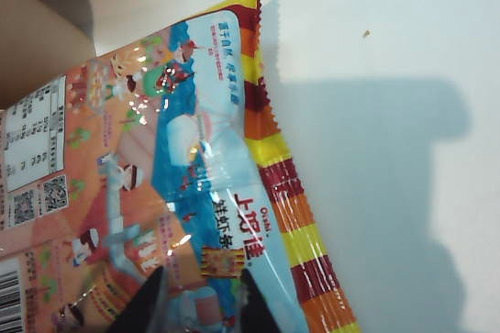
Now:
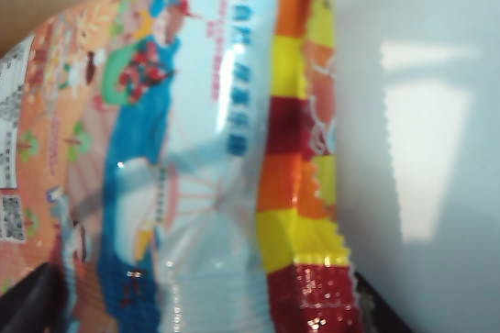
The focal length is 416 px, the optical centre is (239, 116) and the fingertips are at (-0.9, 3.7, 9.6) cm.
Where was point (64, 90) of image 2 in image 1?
[111, 98]
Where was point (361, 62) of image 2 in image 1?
[269, 82]
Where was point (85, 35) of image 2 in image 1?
[121, 67]
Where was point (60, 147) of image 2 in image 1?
[114, 128]
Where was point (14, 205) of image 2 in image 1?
[58, 183]
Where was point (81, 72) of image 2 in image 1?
[123, 86]
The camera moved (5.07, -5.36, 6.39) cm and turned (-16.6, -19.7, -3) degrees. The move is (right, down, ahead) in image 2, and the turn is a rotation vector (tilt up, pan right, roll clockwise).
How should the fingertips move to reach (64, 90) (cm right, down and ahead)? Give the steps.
Match in image 1: (111, 98)
Lens distortion: small
Without the rotation = (111, 98) rotated by (16.6, 19.7, 3) degrees = (260, -28)
Parallax in x = 260 - 64 = 196 px
Pixels from centre = 260 - 239 = 21 px
Depth = (focal length × move right - pixels from centre × move ahead) / parallax = (416 × 5.07 - 21 × 6.39) / 196 = (2109.12 - 134.19) / 196 = 1974.93 / 196 = 10.1 cm
Right of the camera = (x - centre x) × depth / focal length = (64 - 239) × 10.1 / 416 = -4.2 cm
Down from the camera = (y - centre y) × depth / focal length = (90 - 116) × 10.1 / 416 = -0.6 cm
From the fingertips = (right, down, depth) - fingertips = (-4.2, -0.6, 10.1) - (-0.9, 3.7, 9.6) = (-3.3, -4.3, 0.5) cm
Between the fingers? no
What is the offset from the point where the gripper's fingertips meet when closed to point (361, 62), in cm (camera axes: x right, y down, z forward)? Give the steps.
Match in image 1: (269, 82)
Lens distortion: small
Without the rotation = (269, 82) rotated by (16.6, 19.7, 3) degrees = (438, -51)
Parallax in y = -51 - 62 = -113 px
Pixels from centre = -51 - 116 = -167 px
Depth = (focal length × move down - pixels from centre × move ahead) / parallax = (416 × (-5.36) - (-167) × 6.39) / (-113) = (-2229.76 - (-1067.13)) / (-113) = -1162.63 / (-113) = 10.3 cm
Right of the camera = (x - centre x) × depth / focal length = (361 - 239) × 10.3 / 416 = 3.0 cm
Down from the camera = (y - centre y) × depth / focal length = (62 - 116) × 10.3 / 416 = -1.3 cm
From the fingertips = (right, down, depth) - fingertips = (3.0, -1.3, 10.3) - (-0.9, 3.7, 9.6) = (3.9, -5.0, 0.7) cm
Between the fingers? no
